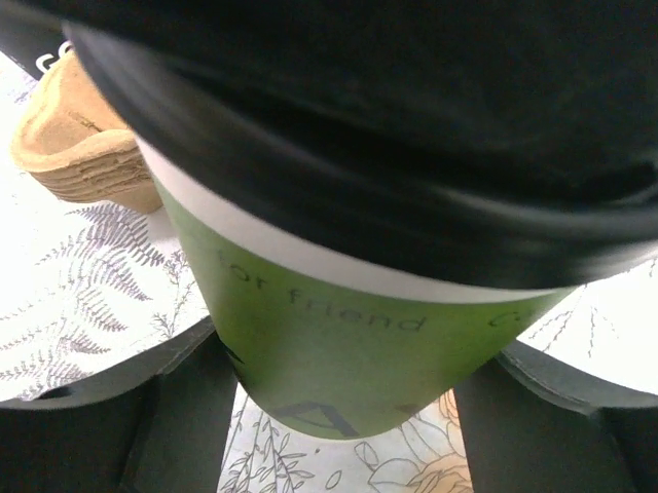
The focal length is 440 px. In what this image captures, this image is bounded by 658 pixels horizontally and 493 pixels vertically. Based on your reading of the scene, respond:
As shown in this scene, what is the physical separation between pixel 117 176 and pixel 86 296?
79mm

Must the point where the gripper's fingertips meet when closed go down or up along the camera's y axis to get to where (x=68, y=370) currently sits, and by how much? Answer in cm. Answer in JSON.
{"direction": "down", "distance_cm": 4.1}

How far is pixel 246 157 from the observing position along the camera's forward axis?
0.04 m

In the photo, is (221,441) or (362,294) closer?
(362,294)

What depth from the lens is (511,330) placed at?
0.06 metres

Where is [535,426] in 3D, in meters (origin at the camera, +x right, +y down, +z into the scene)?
(0.035, 0.031, 0.072)

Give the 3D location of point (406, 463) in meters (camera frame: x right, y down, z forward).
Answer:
(0.027, 0.076, 0.152)

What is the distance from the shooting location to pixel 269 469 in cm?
16.6

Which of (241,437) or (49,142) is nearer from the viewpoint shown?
(241,437)

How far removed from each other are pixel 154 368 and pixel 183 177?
0.06 m

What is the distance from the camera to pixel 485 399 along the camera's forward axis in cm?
9.9

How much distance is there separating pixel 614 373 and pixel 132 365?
149mm

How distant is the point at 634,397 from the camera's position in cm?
6.5

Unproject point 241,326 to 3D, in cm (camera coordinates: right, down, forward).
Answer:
(-1.4, 1.3, 7.1)

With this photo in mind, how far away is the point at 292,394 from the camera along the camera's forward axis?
90mm

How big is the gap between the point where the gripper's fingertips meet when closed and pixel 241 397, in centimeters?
7.0

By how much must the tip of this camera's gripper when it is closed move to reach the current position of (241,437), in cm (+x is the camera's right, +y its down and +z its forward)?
(-4.1, 5.5, 2.7)

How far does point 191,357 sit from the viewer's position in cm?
9.5

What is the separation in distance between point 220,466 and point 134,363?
0.136 feet

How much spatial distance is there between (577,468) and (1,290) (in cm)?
31.2

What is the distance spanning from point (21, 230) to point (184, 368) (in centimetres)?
27.0

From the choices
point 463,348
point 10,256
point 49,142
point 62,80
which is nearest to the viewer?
point 463,348

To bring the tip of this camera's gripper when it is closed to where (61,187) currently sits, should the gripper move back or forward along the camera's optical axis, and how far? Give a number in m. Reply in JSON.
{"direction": "forward", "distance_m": 0.062}

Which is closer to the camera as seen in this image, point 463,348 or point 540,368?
point 463,348

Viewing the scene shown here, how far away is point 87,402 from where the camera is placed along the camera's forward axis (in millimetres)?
66

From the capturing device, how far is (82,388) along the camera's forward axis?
77 mm

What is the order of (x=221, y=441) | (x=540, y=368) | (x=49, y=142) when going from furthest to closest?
1. (x=49, y=142)
2. (x=221, y=441)
3. (x=540, y=368)
